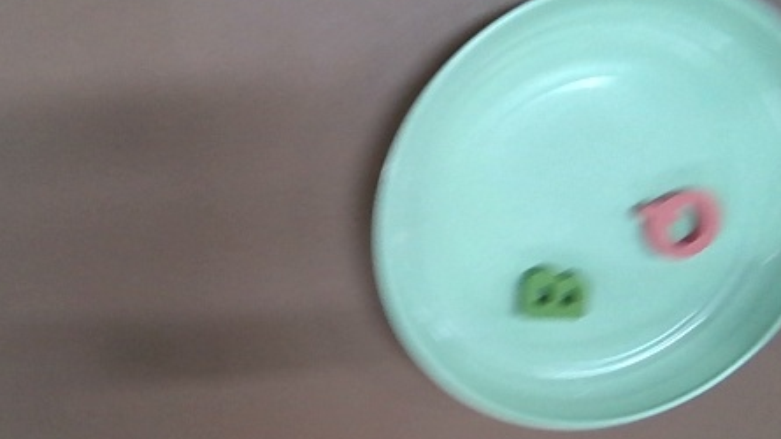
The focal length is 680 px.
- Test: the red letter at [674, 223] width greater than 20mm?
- yes
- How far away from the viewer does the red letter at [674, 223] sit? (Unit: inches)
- 12.2in
